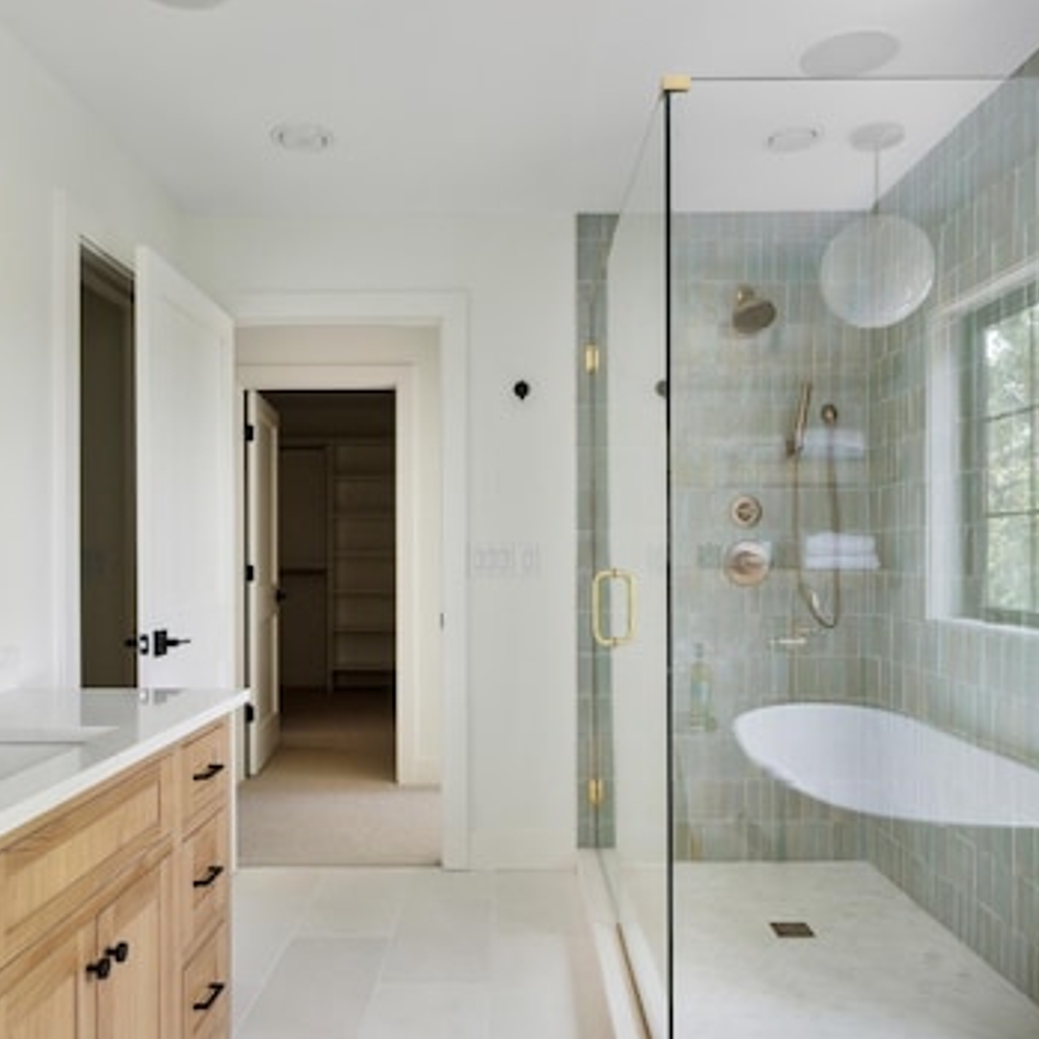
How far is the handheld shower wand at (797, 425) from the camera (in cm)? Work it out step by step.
Edge pixels: (808, 382), (792, 459)
True span ≈ 16.2 cm
Apparent span = √((808 − 792)² + (459 − 382)²) = 79 px
Focal length ≈ 930 px
Depth = focal length × true span ÷ apparent span = 930 × 16.2 ÷ 79 = 190.7 cm
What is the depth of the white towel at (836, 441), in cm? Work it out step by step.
Edge pixels: (797, 440), (867, 445)
True span ≈ 14.4 cm
Apparent span = √((867 − 797)² + (445 − 440)²) = 70 px
Depth = focal length × true span ÷ apparent span = 930 × 14.4 ÷ 70 = 191.3 cm
